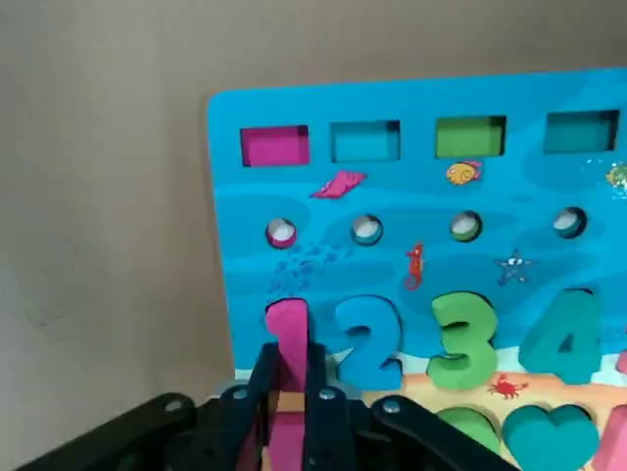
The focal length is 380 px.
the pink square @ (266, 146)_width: 1.4 cm
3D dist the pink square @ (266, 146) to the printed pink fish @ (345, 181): 3.2 cm
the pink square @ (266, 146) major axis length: 2.5 cm
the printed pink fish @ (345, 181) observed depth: 14.4 cm
